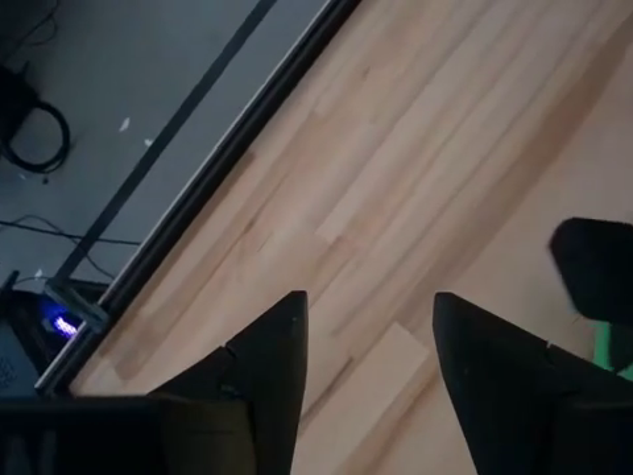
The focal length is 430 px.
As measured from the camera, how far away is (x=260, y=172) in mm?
477

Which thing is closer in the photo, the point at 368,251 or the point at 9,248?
the point at 368,251

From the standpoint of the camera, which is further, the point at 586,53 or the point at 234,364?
the point at 586,53

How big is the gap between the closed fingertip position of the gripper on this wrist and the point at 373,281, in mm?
296

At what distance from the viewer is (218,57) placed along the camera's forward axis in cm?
169.4

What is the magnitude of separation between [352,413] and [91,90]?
200.7cm

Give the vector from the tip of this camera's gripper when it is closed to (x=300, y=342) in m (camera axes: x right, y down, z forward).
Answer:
(-0.018, 0.002, -0.020)

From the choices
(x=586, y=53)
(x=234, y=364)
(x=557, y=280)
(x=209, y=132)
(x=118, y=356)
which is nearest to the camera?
(x=234, y=364)

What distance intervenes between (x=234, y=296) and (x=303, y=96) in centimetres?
23.2

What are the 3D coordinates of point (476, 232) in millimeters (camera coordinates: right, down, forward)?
(144, -4, 376)

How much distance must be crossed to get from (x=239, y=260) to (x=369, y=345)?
16.7 cm

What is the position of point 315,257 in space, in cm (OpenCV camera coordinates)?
(0.0, 2.1, 42.8)

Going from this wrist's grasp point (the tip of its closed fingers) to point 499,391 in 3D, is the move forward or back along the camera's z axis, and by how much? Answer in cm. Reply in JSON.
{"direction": "back", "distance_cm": 3.7}

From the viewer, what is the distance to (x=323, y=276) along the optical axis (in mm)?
421

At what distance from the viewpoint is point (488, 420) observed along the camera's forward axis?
0.076 metres

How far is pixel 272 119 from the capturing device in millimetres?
488

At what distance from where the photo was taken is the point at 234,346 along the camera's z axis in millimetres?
75

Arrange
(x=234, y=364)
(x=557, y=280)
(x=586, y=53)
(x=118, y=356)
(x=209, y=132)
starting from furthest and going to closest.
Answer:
1. (x=209, y=132)
2. (x=118, y=356)
3. (x=586, y=53)
4. (x=557, y=280)
5. (x=234, y=364)

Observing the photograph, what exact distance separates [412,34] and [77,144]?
5.955ft

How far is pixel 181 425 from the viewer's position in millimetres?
38

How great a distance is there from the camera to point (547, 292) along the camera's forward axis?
34.4 cm

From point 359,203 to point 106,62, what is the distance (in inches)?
76.13

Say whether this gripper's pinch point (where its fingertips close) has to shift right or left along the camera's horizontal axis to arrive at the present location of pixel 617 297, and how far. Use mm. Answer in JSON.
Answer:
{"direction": "right", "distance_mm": 131}

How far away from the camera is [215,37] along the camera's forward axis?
1729 mm

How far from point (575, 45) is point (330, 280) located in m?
0.317

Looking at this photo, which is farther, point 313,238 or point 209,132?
point 209,132

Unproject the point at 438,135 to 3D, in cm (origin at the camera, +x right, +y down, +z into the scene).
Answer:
(11.9, -9.9, 41.1)
